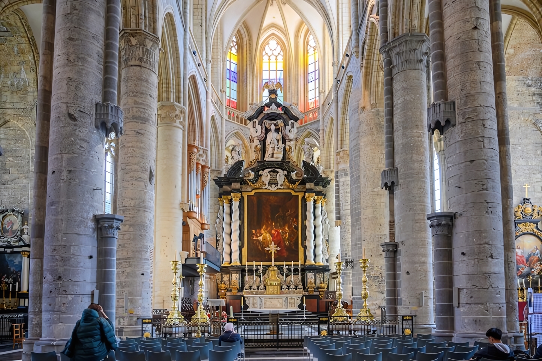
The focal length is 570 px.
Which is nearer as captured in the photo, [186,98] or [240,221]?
[186,98]

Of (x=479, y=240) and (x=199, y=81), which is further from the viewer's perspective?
(x=199, y=81)

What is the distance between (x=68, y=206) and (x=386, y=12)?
12.8 metres

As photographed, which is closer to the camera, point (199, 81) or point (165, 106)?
point (165, 106)

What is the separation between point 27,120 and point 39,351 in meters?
15.6

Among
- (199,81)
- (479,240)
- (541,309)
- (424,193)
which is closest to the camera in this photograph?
(479,240)

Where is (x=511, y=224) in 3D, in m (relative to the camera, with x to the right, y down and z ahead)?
(5.20, 0.96, 12.39)

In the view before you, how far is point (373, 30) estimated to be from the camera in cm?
2348

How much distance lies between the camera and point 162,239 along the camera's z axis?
2333cm

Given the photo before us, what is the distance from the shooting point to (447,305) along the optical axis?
12164mm

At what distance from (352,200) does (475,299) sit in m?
16.3

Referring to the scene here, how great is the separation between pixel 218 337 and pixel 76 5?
310 inches

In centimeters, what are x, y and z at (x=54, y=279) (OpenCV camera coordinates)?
(-434, 198, 1145)

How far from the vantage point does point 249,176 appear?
111 ft

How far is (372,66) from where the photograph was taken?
2439 cm

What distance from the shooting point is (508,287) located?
12.1 metres

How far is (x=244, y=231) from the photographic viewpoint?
33.4 m

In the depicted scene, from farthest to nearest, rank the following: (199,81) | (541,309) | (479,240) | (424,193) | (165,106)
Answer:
(199,81) → (165,106) → (424,193) → (541,309) → (479,240)

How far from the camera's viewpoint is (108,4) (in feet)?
44.3

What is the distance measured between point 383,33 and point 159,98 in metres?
10.0

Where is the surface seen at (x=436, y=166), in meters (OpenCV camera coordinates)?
(8.40, -0.70, 29.12)

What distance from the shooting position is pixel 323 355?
8.21 m

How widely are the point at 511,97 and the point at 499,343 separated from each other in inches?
797
